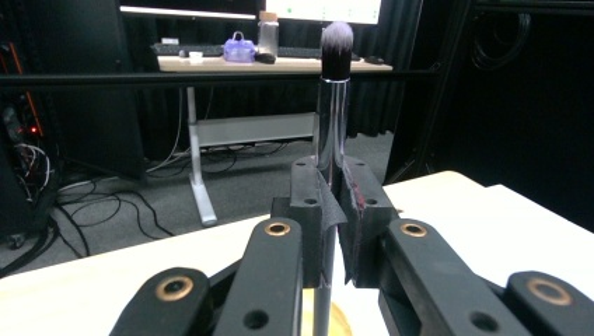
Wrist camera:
From the viewpoint of this photo, the makeup brush at [332, 105] is 0.1m away.
Looking through the camera, pixel [140, 227] is about 1.4m away.
Pixel [215, 79] sits 0.9m from the camera.
As the crow flies, pixel [551, 65] to pixel [259, 188] is 1.4m.
Pixel [551, 65] is at a depth of 1.1m.
The camera is separated from pixel [259, 188] by 1.8m.
